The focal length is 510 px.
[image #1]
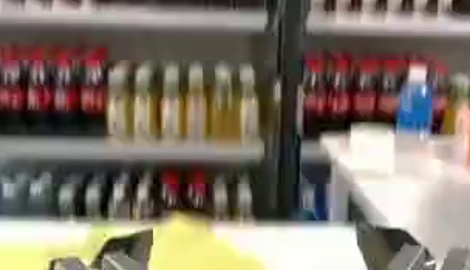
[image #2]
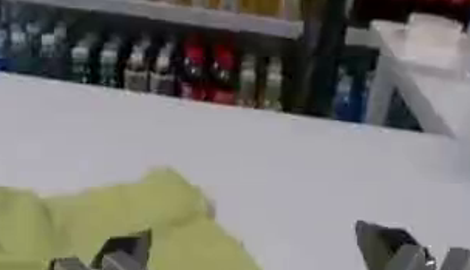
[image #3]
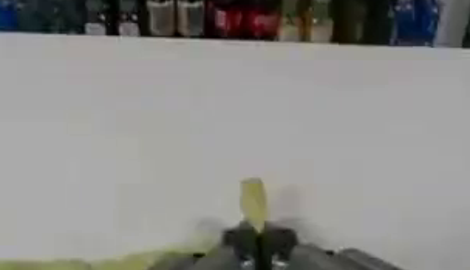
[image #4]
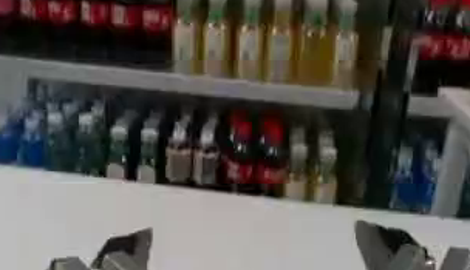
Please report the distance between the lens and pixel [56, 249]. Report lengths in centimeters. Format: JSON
{"estimate_cm": 36.0}

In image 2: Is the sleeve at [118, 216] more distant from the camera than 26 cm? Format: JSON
{"estimate": true}

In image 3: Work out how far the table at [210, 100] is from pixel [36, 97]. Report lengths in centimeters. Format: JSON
{"estimate_cm": 11.0}

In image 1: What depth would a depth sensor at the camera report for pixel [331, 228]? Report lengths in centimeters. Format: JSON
{"estimate_cm": 53.6}

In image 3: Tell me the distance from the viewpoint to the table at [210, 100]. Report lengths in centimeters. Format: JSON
{"estimate_cm": 32.3}

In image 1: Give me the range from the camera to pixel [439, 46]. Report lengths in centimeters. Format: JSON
{"estimate_cm": 144.7}

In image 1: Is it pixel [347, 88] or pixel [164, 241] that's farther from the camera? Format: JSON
{"estimate": "pixel [347, 88]"}

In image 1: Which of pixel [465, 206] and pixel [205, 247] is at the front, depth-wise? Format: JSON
{"estimate": "pixel [205, 247]"}

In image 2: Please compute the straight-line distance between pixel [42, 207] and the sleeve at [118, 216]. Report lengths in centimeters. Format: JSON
{"estimate_cm": 5.1}

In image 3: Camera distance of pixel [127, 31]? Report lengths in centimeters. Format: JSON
{"estimate_cm": 116.8}

